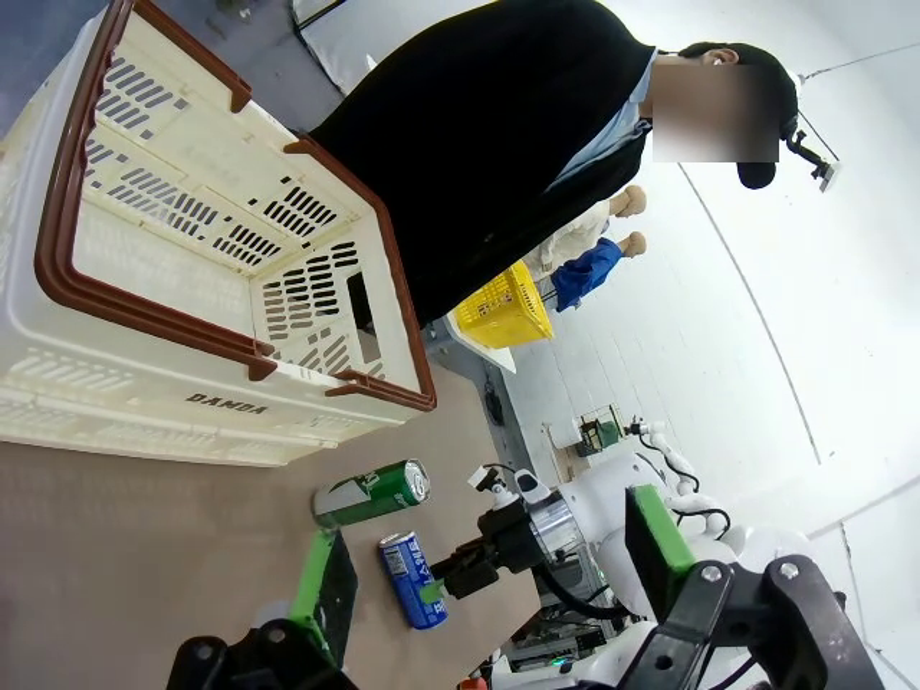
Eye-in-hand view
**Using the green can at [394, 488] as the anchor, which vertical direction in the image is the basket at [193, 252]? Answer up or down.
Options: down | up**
up

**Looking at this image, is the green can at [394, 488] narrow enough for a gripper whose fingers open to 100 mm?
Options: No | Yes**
Yes

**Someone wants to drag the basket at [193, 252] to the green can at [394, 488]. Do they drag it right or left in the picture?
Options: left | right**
right

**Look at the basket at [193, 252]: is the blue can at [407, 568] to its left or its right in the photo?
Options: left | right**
right

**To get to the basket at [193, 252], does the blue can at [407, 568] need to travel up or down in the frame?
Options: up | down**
up

